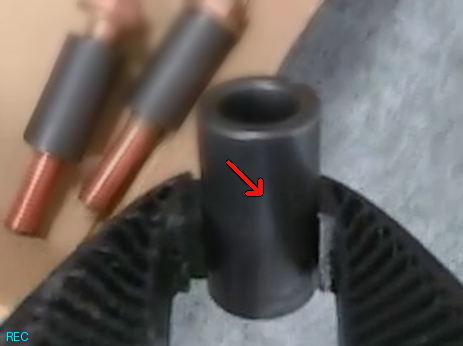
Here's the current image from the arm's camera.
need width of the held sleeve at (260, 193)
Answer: roughly 0.020 m
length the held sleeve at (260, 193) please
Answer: I'd put the held sleeve at (260, 193) at 0.042 m.
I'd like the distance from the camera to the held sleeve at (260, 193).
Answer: Depth: 0.119 m.
